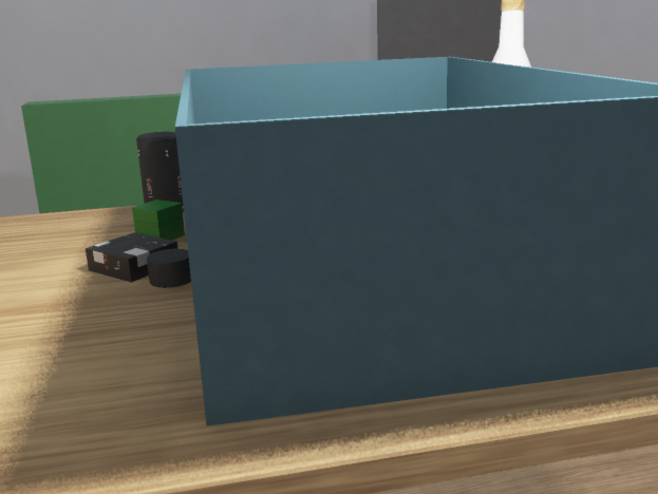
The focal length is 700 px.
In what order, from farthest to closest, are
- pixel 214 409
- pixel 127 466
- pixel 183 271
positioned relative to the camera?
1. pixel 183 271
2. pixel 214 409
3. pixel 127 466

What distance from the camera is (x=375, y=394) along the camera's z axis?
53.2 cm

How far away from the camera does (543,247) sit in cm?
52.0

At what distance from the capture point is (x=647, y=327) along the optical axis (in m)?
0.559

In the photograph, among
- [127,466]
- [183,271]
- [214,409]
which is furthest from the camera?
[183,271]

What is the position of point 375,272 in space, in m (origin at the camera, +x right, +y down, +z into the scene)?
(0.033, 0.019, 0.502)

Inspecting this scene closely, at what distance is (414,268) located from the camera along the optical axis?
0.506m

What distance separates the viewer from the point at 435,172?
48.7 centimetres

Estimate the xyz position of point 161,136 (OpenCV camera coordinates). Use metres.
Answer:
(-0.253, -0.166, 1.051)

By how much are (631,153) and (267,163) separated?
0.874 feet

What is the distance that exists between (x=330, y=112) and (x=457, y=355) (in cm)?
60.4

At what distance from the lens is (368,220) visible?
0.488 metres

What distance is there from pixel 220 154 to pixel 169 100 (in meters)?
1.777

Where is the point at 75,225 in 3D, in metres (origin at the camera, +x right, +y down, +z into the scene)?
(-0.381, -0.033, 1.051)

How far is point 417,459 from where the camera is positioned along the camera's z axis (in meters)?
0.478

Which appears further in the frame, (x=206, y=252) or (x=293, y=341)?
(x=293, y=341)

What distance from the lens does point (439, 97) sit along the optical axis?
1.081m

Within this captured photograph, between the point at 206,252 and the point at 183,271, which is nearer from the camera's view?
the point at 206,252

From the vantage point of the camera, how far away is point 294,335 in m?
0.505

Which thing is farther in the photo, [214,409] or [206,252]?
[214,409]

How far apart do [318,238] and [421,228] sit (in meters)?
0.075

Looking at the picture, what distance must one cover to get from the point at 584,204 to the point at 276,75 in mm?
617

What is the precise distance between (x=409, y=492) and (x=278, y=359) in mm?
1467
